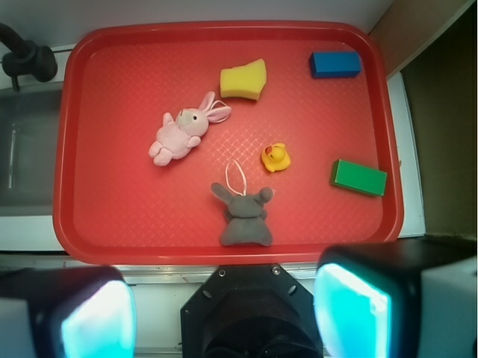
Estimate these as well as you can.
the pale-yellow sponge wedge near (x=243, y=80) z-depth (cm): 28
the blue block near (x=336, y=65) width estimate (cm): 3
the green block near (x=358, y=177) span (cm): 6
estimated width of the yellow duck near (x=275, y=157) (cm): 3
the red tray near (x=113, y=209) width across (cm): 41
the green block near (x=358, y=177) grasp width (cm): 3
